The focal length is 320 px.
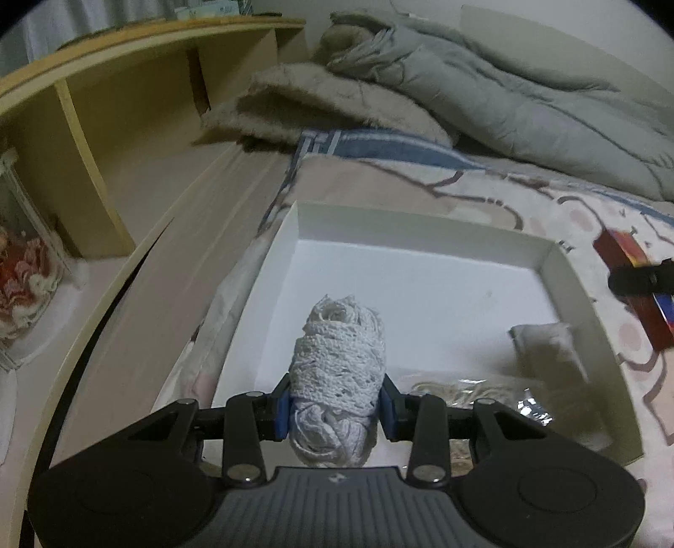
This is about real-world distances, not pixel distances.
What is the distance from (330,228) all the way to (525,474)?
324 millimetres

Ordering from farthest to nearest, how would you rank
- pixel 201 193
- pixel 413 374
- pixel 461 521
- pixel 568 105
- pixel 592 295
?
1. pixel 568 105
2. pixel 201 193
3. pixel 592 295
4. pixel 413 374
5. pixel 461 521

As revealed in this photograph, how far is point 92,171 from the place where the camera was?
251 millimetres

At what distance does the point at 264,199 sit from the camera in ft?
1.519

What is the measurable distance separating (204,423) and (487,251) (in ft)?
1.141

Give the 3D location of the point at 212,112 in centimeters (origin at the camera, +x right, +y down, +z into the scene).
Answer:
(-26.2, -41.5, 53.5)

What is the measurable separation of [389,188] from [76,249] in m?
0.488

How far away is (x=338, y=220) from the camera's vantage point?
13.34 inches

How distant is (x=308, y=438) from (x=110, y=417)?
0.238 meters

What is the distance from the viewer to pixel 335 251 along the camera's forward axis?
349 millimetres

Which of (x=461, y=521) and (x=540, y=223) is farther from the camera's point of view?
(x=540, y=223)

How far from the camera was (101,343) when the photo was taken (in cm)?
28.7

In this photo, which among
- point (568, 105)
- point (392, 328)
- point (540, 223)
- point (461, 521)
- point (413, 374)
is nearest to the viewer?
point (461, 521)

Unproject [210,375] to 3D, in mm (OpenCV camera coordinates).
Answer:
(-97, 51, 225)

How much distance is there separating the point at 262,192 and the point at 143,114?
44.6 centimetres

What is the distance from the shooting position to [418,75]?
470 millimetres

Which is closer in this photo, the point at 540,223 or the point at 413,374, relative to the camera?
the point at 413,374

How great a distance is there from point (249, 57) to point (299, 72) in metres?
0.381

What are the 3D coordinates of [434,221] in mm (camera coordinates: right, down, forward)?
(106, -96, 325)

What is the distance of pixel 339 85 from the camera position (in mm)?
477

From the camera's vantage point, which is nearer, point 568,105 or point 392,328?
point 392,328

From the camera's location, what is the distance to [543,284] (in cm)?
32.7

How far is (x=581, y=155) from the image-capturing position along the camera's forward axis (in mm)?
514
